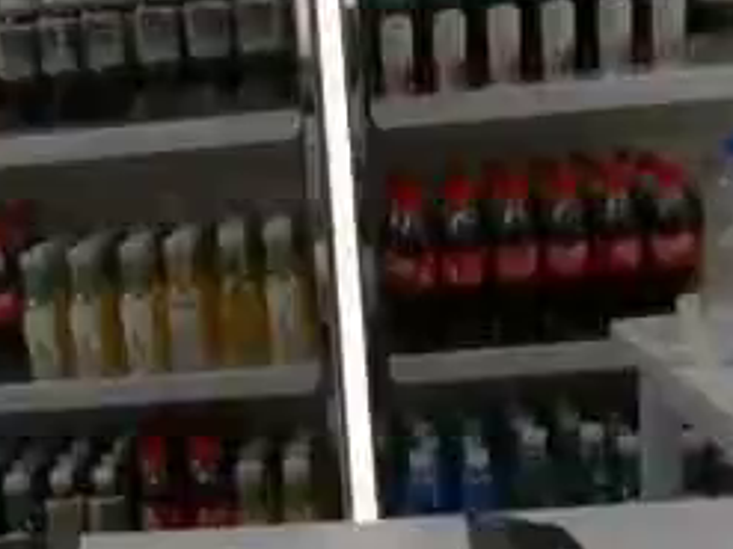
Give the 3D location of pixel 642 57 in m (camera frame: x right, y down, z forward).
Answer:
(0.376, -0.298, 1.437)

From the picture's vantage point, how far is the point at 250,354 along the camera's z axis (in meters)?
1.43

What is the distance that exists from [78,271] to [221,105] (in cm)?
32.2

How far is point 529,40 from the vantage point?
143.1cm

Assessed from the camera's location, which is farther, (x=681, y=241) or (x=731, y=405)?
(x=681, y=241)

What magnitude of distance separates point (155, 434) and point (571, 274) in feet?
2.14

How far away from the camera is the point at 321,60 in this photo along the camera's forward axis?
4.133 ft

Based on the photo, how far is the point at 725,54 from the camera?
1.45 m

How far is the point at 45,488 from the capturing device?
57.51 inches

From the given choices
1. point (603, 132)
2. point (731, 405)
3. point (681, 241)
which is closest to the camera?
point (731, 405)

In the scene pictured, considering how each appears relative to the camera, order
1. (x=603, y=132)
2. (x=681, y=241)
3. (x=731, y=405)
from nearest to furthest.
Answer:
(x=731, y=405) → (x=681, y=241) → (x=603, y=132)

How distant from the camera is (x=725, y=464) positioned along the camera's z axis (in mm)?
1469

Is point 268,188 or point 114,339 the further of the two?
point 268,188

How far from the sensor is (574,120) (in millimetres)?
1669

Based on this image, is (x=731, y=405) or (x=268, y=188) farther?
(x=268, y=188)

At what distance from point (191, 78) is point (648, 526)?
39.78 inches

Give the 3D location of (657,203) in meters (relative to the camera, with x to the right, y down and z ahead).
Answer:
(0.393, -0.095, 1.414)

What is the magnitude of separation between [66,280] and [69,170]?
0.33 metres

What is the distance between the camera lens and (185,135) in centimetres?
137.5

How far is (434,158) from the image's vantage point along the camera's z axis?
1638 mm

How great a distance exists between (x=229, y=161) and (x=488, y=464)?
0.69 metres

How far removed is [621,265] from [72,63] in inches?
32.66

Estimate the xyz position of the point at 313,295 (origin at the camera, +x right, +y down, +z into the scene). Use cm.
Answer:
(-8.2, 3.1, 142.3)
